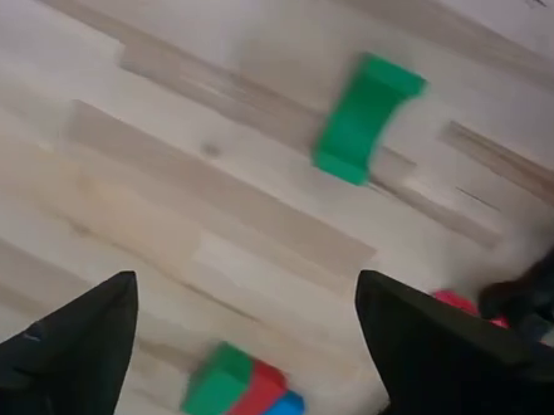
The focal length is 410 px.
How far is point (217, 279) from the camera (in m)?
0.297
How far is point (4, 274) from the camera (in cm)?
33.8
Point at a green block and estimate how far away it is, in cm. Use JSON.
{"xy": [383, 86], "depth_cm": 19.8}
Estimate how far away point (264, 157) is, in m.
0.250
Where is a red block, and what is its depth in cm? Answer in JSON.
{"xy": [268, 381], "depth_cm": 31.0}
